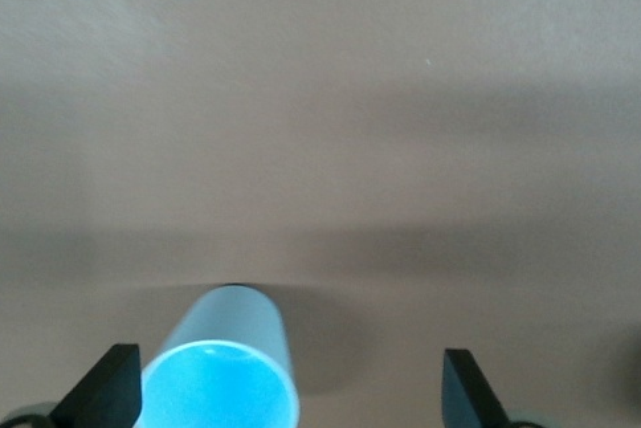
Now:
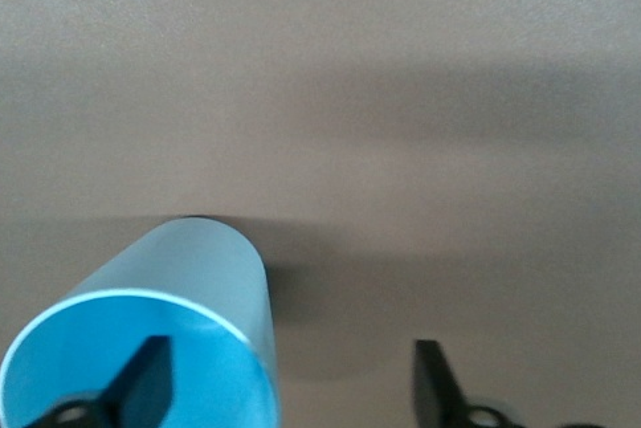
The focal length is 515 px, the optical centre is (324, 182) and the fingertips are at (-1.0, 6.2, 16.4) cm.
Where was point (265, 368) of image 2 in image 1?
[289, 383]
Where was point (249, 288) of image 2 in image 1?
[277, 335]
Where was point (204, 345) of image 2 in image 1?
[243, 370]
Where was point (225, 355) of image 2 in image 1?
[258, 376]
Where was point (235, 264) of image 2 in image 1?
[264, 316]
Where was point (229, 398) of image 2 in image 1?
[261, 404]
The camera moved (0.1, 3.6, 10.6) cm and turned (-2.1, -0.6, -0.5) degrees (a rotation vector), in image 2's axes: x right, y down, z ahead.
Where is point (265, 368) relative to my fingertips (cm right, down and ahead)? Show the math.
Match in image 1: (289, 383)
Lens distortion: small
With the camera's turn undone = (289, 383) rotated by (2.1, 0.6, 0.5) degrees = (293, 361)
Shift in x = 293 − 265 = 28 px
Pixels from centre = 293 − 324 = -31 px
Depth = (focal length × move right − pixels from centre × move ahead) ÷ shift = (515 × 0.1 − (-31) × 10.6) ÷ 28 = (51.5 − (-328.6)) ÷ 28 = 380.1 ÷ 28 = 13.6 cm
Right of the camera = (x − centre x) × depth ÷ focal length = (265 − 324) × 13.6 ÷ 515 = -1.6 cm
Down from the camera = (y − centre y) × depth ÷ focal length = (368 − 182) × 13.6 ÷ 515 = 4.9 cm
From the fingertips = (right, down, depth) − fingertips = (-1.6, 4.9, 13.6) − (-1.0, 6.2, 16.4) = (-0.6, -1.3, -2.8) cm
Would the fingertips close on that exact spot? maybe
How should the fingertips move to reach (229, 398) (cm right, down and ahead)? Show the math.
Match in image 1: (261, 404)
Lens distortion: small
With the camera's turn undone = (261, 404) rotated by (2.1, 0.6, 0.5) degrees = (266, 381)
Shift in x = 266 − 229 = 37 px
Pixels from centre = 266 − 324 = -58 px
Depth = (focal length × move right − pixels from centre × move ahead) ÷ shift = (515 × 0.1 − (-58) × 10.6) ÷ 37 = (51.5 − (-614.8)) ÷ 37 = 666.3 ÷ 37 = 18.0 cm
Right of the camera = (x − centre x) × depth ÷ focal length = (229 − 324) × 18.0 ÷ 515 = -3.3 cm
Down from the camera = (y − centre y) × depth ÷ focal length = (398 − 182) × 18.0 ÷ 515 = 7.5 cm
From the fingertips = (right, down, depth) − fingertips = (-3.3, 7.5, 18.0) − (-1.0, 6.2, 16.4) = (-2.3, 1.3, 1.6) cm
Would the fingertips close on that exact spot? maybe
